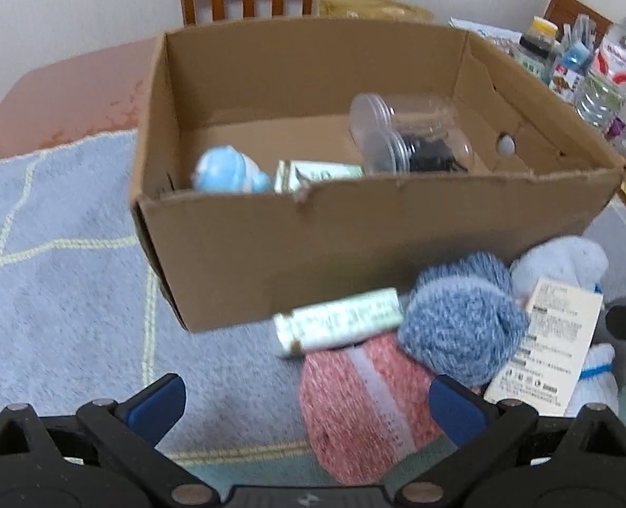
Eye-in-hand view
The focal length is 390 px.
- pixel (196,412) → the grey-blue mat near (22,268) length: 0.177 m
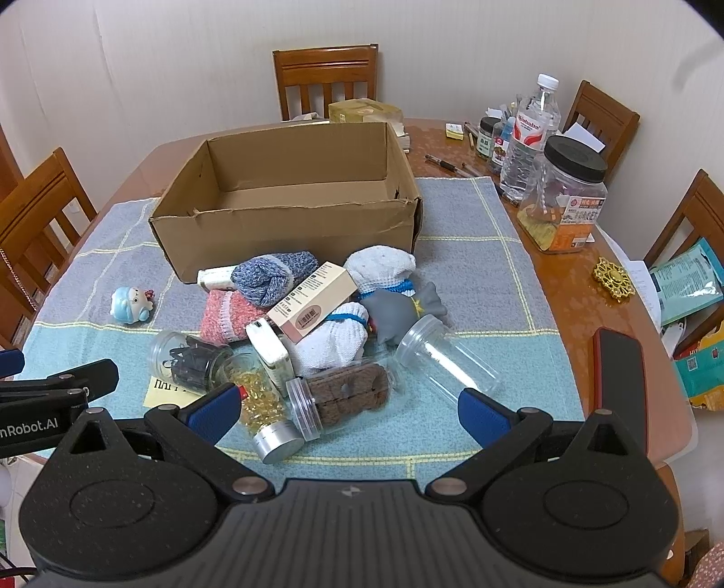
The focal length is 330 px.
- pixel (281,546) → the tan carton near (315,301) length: 0.250 m
